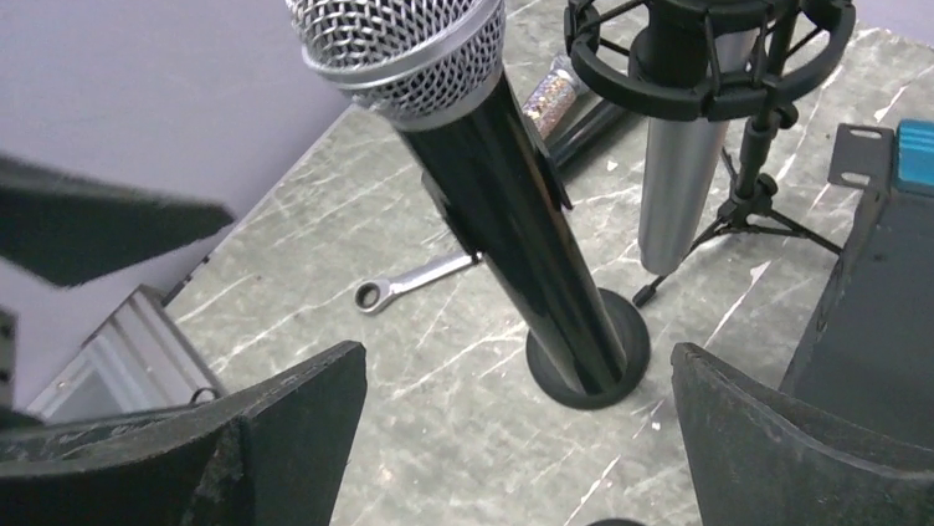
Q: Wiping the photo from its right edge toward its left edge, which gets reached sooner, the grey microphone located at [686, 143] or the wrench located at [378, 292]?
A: the grey microphone
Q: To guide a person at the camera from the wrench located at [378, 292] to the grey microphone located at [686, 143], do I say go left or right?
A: right
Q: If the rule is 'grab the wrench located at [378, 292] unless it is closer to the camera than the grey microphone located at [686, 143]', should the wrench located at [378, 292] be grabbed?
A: yes
